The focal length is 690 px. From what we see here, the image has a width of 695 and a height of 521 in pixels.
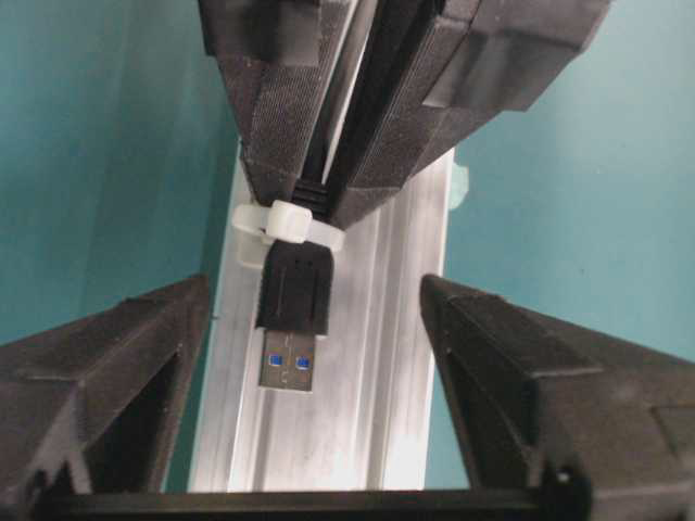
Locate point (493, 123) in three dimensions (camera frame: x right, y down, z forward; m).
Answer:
(0.051, -0.042, 0.221)

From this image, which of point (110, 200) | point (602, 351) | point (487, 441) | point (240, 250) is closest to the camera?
point (602, 351)

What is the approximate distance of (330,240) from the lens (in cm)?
14.7

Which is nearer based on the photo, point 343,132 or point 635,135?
point 343,132

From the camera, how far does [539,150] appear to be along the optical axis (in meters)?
0.220

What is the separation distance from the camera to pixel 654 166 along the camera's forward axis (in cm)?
22.1

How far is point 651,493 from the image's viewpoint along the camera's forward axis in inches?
2.71

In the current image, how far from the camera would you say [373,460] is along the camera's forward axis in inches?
7.04

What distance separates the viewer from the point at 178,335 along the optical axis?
136 mm

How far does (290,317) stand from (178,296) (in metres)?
0.022

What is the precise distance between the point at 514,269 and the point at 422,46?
122 mm

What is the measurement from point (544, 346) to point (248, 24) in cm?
6.3

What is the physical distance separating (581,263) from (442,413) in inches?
2.51

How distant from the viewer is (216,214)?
0.211 m

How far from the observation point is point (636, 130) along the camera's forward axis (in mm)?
223

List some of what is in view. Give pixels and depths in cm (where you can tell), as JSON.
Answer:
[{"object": "USB cable", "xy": [293, 292]}, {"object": "ring", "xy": [285, 227]}, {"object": "rail", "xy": [358, 359], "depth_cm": 18.4}]

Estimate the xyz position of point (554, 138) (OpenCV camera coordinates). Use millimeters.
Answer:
(71, -38, 221)

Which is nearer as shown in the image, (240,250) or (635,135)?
(240,250)
